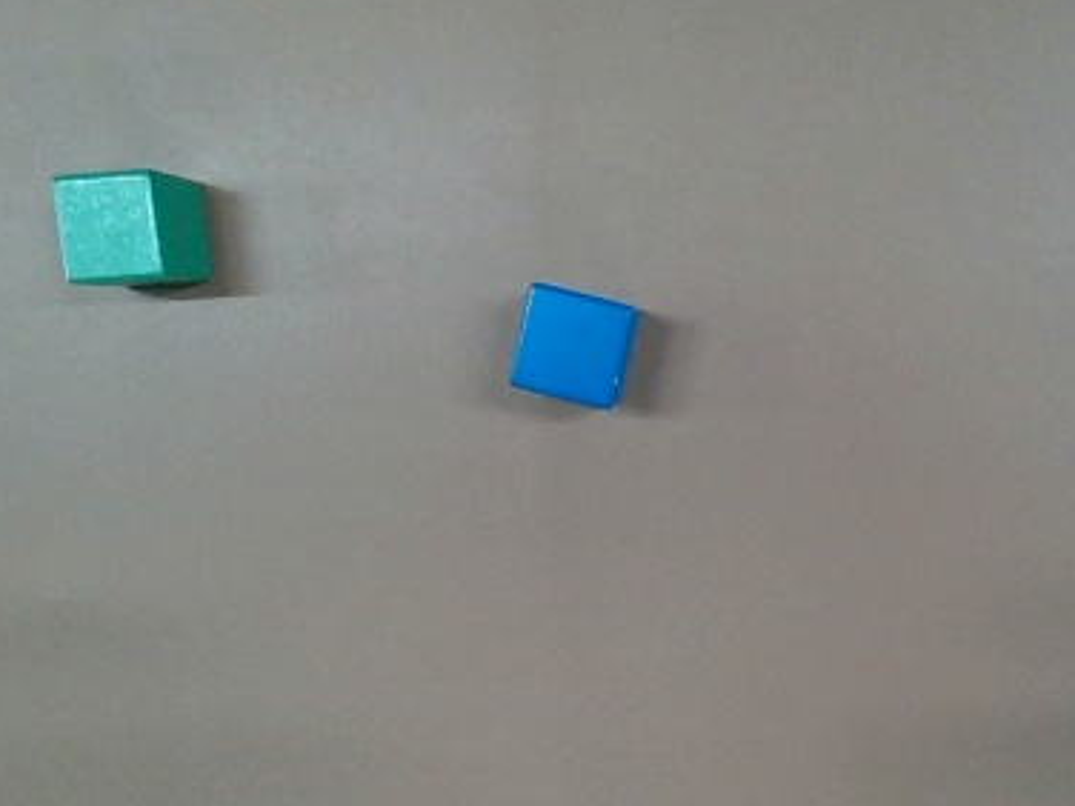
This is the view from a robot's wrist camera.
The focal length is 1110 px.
Could you estimate how far the green cube near (130,227) is from the camera? [centimeters] Roughly is fine. Answer in a sentence.
From the viewpoint of this photo, the green cube near (130,227) is 51 centimetres away.
Say the depth of the small blue cube near (573,350). [centimeters] Roughly is fine. Answer in a sentence.
The depth at the small blue cube near (573,350) is 51 centimetres.
Give your best guess for how wide the small blue cube near (573,350) is. [centimeters] Roughly is fine. Answer in a sentence.
Edge to edge, the small blue cube near (573,350) spans 5 centimetres.
If you measured straight from the green cube near (130,227) to the small blue cube near (573,350) with a ruler, what would you get? [centimeters] Roughly is fine. Answer in a sentence.
A string stretched from the green cube near (130,227) to the small blue cube near (573,350) would measure 22 centimetres.
